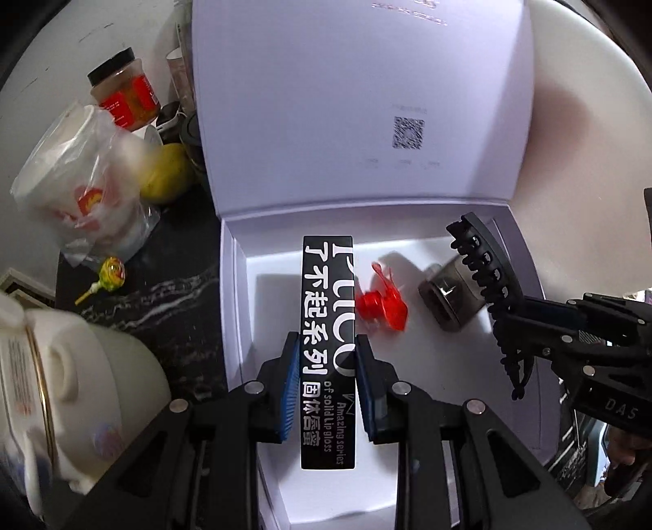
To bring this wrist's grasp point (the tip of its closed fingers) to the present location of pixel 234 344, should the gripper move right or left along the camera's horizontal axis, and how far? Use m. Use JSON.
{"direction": "left", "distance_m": 0.048}

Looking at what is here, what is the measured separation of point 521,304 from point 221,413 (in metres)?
0.163

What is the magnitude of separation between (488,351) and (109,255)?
344 mm

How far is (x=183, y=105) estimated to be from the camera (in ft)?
0.675

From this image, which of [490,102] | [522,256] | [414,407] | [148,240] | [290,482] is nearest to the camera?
[414,407]

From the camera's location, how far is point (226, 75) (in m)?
0.084

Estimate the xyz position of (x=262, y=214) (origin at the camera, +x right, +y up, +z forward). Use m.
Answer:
(-0.037, 0.036, 0.140)

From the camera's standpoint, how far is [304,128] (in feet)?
0.365

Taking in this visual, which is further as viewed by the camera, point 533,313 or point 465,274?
point 465,274

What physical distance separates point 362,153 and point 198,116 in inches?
3.54

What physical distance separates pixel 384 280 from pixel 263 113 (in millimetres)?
139

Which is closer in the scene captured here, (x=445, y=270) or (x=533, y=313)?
(x=533, y=313)

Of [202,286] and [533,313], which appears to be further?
[202,286]

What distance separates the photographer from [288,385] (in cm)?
8.2

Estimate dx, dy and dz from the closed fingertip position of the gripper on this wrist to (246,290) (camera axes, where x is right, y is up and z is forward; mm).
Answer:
(-55, 25, 41)

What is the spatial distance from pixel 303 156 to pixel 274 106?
0.032 m

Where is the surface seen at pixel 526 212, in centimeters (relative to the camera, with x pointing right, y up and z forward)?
(17.5, 5.5, 15.9)

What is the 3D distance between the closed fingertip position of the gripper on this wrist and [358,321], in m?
0.053

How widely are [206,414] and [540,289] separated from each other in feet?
0.729

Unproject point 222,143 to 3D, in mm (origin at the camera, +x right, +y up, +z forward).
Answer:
(-53, 68, 108)

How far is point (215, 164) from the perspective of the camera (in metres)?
0.114

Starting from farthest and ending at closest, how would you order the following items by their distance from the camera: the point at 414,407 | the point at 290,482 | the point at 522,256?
the point at 522,256
the point at 290,482
the point at 414,407

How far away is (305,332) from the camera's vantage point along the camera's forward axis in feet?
0.368

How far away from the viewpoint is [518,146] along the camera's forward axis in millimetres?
127

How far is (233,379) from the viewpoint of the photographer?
11.3 cm

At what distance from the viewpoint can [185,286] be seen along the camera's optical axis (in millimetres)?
180

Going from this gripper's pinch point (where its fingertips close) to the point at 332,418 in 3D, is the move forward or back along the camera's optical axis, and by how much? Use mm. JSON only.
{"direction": "back", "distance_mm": 30}
